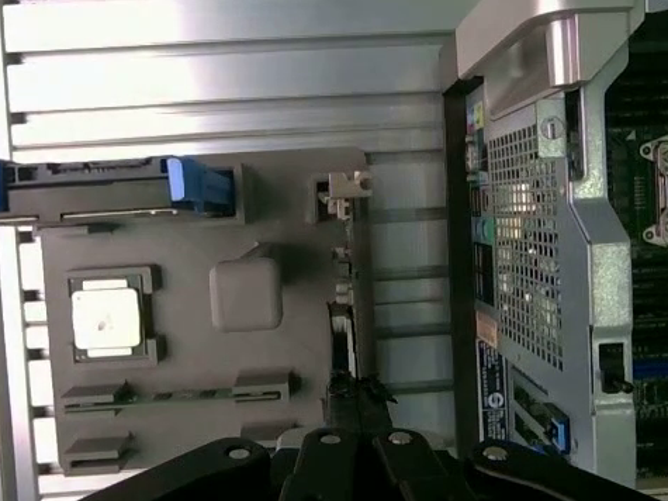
In this photo, of point (400,465) and point (362,297), the one closer to the camera is point (400,465).
Along the camera's viewing axis, point (525,14) is 21.9cm out.
The z-distance from the camera to point (412,34) is 36.9cm.
The distance from the camera to point (656,148) is 36.0cm.
The distance between the lens and point (599,372) is 21.8cm.
The camera's distance to point (379,441) comes out to 11.1cm.
The distance from point (599,372) to point (400,465) is 15.1cm.
Point (362,297) and point (412,34) are 18.1cm apart.
